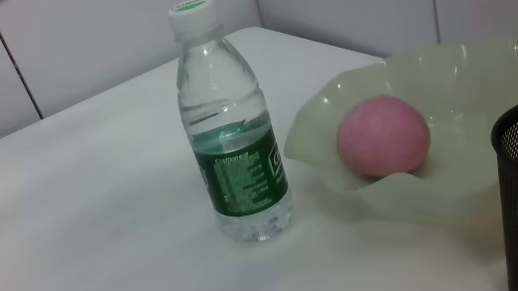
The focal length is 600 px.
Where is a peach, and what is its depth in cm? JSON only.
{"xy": [383, 134], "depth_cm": 42.8}
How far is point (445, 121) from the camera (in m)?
0.50
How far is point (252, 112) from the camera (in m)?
0.39
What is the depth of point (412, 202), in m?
0.37
